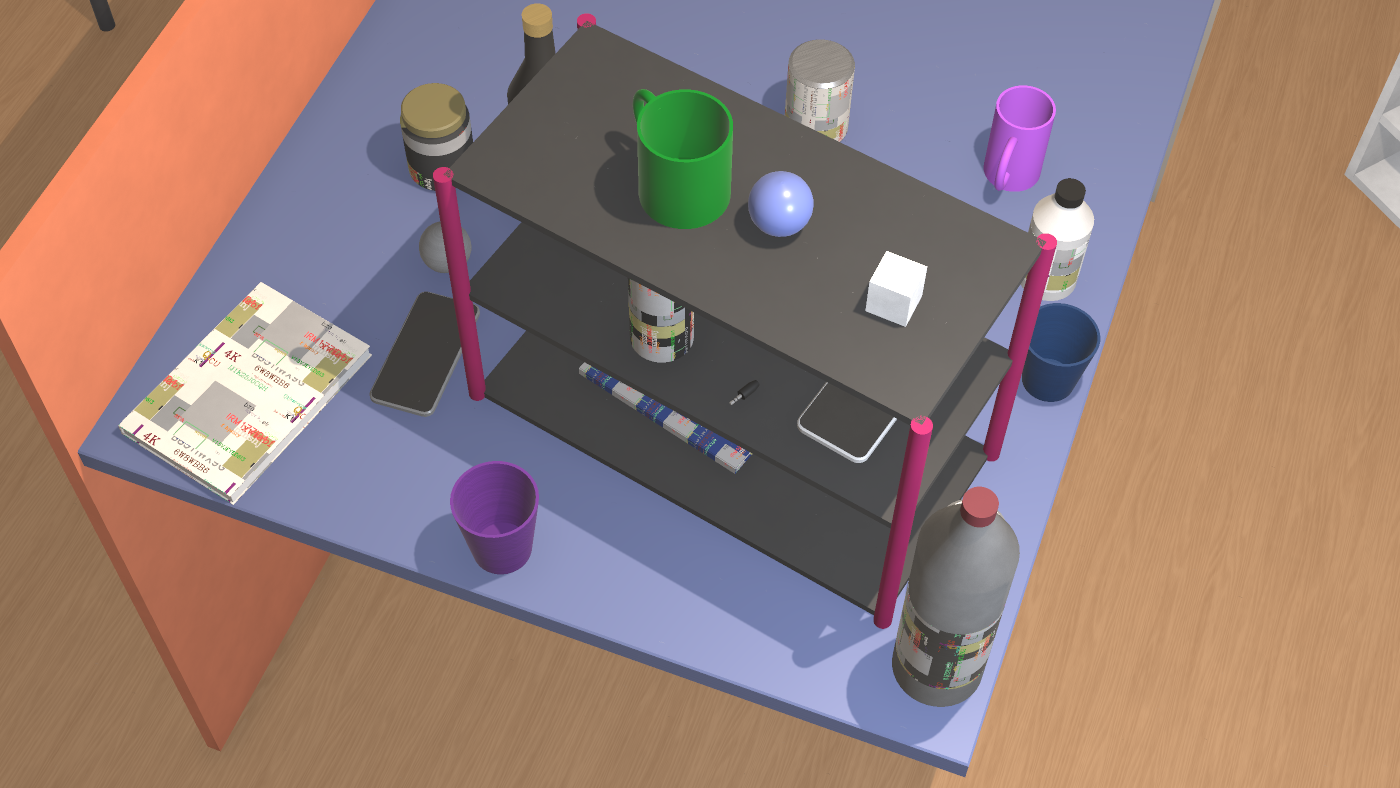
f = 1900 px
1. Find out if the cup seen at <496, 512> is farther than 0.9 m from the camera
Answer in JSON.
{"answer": true}
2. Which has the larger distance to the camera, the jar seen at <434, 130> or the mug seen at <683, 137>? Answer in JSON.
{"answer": "jar"}
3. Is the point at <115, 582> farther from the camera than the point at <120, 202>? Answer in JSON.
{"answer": true}
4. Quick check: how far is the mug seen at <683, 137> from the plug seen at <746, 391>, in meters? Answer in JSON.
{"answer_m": 0.25}
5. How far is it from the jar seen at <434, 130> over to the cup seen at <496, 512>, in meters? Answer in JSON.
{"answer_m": 0.44}
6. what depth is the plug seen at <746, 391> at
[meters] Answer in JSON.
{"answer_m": 1.77}
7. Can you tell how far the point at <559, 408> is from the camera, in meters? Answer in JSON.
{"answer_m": 1.98}
